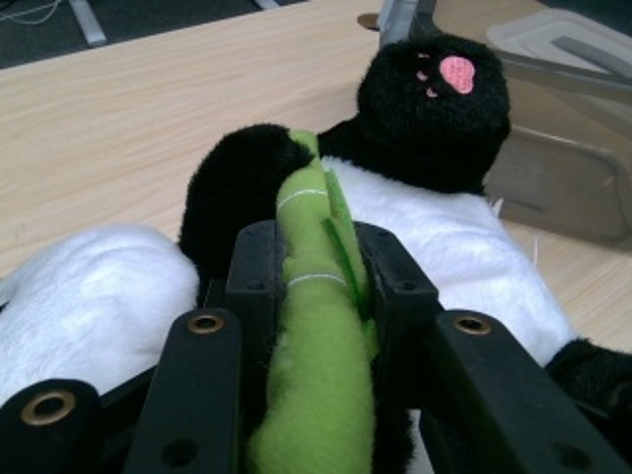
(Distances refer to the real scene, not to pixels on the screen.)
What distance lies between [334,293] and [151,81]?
0.390 metres

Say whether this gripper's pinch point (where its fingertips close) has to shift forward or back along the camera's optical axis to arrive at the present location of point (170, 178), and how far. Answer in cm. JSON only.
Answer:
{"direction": "forward", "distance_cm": 21.2}

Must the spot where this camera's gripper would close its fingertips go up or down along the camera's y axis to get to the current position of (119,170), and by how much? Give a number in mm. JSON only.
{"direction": "up", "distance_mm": 59}

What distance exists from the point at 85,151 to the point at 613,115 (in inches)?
14.10

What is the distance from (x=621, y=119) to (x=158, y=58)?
39.3cm

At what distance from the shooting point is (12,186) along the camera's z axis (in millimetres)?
299

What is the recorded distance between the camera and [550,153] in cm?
27.8

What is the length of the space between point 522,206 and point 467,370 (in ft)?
0.944

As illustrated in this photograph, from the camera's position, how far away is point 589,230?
31.7 cm

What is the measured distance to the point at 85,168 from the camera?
1.047 feet

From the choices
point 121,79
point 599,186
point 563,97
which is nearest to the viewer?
point 563,97

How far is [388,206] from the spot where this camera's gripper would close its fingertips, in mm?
40

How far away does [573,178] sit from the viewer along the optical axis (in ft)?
0.945

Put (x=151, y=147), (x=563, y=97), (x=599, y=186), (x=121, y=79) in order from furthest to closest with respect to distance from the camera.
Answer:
(x=121, y=79) > (x=151, y=147) > (x=599, y=186) > (x=563, y=97)

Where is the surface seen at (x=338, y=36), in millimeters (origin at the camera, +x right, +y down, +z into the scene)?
(25, -232, 498)

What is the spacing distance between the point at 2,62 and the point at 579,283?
182.7 cm

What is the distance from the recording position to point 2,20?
158.1 cm

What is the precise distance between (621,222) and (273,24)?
39.9 centimetres

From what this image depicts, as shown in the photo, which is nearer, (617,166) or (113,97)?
(617,166)

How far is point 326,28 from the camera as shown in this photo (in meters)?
0.508

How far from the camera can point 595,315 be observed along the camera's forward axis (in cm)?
30.1

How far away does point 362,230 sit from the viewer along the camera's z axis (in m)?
0.107

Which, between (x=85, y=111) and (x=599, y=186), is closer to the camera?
(x=599, y=186)

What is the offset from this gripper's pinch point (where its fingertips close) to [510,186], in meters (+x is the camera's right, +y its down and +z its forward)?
(0.134, -0.041, 0.197)

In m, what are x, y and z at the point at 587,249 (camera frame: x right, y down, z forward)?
(0.200, 0.009, 0.336)

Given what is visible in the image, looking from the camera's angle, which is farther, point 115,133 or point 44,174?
point 115,133

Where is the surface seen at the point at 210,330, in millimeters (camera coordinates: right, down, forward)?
(-17, 15, 68)
